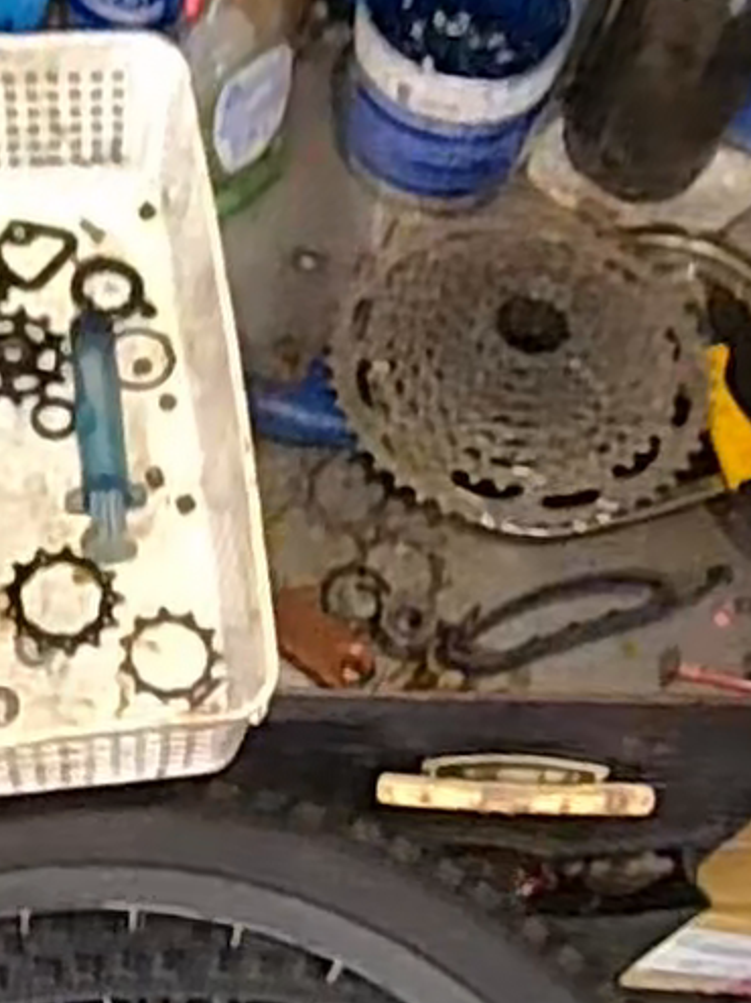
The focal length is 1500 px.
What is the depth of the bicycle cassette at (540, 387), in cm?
71.2
